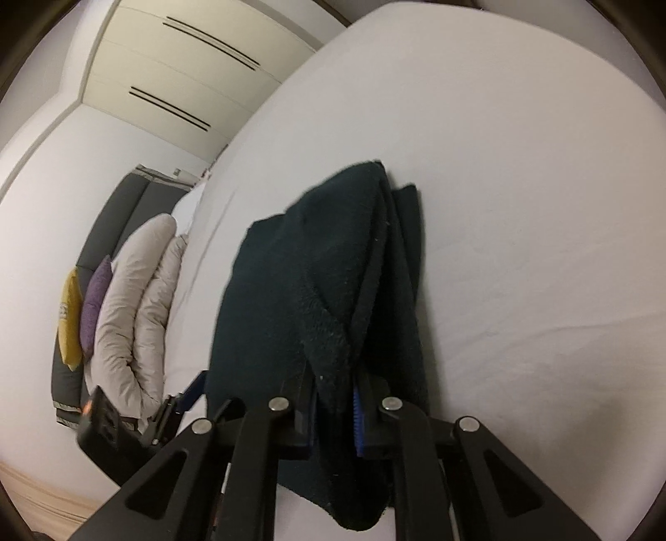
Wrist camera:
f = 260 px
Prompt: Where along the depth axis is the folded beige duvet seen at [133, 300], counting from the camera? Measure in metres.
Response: Close to 0.737 m.

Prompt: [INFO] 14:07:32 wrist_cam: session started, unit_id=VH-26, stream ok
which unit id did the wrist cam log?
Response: VH-26

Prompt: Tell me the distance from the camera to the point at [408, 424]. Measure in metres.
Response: About 0.070 m.

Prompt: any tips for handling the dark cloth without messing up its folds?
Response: Grip all layers, move slowly

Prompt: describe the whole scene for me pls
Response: A dark folded cloth is at the gripper's fingers, on a bed with a plain white sheet. Behind it are a bunched-up pale duvet, a yellow and a purple cushion, and a grey headboard. Pale cabinet doors with dark handles are at the top left.

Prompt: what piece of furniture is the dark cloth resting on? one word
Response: Bed

